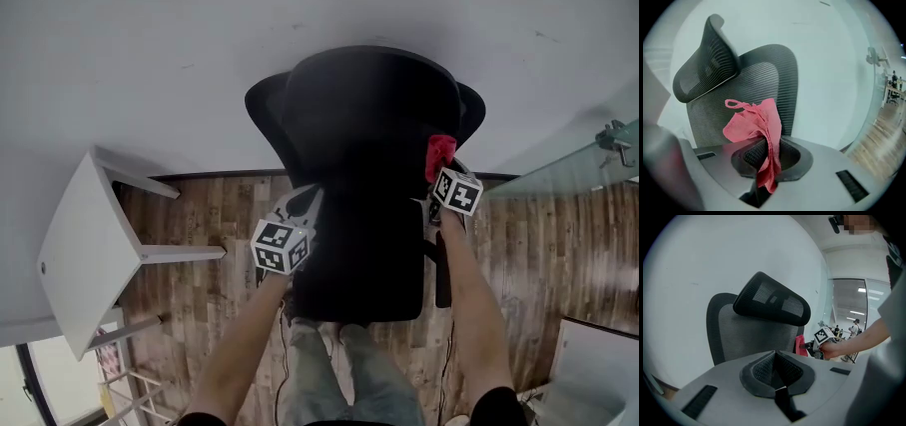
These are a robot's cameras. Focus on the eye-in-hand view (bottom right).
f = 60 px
which is nearer, the cloth at x=798, y=340 or the surface at x=809, y=268 the cloth at x=798, y=340
The surface at x=743, y=345 or the surface at x=794, y=356: which one is farther away from the camera? the surface at x=743, y=345
What's the camera depth reading for the surface at x=755, y=339? approx. 24.3cm
checking depth order, the surface at x=780, y=269 or the surface at x=739, y=291 nearer the camera? the surface at x=739, y=291
What is the depth value of the surface at x=827, y=335? approx. 21.6cm
Straight-line distance, the surface at x=739, y=291 to the cloth at x=798, y=340? approx. 42.4cm
